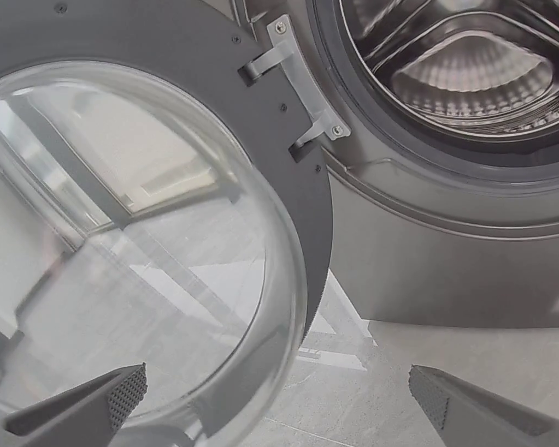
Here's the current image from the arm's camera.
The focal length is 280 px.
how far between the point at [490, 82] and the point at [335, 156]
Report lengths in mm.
346 mm
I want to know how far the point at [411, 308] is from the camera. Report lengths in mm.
448 mm
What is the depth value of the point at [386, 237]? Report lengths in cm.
35.5 cm
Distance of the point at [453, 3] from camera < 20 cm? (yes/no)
no
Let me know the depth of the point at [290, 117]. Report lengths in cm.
24.3 cm
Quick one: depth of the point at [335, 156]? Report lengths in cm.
29.8 cm
